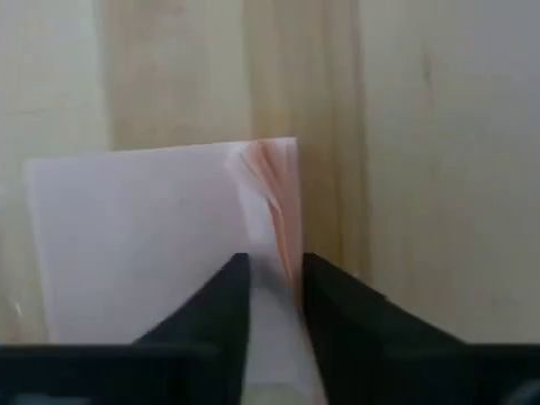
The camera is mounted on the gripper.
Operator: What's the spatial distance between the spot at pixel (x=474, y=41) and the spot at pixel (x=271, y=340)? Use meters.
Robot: About 0.087 meters, straight-line.
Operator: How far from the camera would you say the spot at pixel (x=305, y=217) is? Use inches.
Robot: The depth is 3.5 inches.
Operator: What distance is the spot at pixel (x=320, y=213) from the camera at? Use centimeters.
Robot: Approximately 9.1 centimeters.
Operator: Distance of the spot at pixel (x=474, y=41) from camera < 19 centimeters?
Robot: Yes
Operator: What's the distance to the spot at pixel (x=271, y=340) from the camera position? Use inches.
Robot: The depth is 3.7 inches.
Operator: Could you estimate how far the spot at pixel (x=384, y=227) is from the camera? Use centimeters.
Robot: That's 9.4 centimeters.
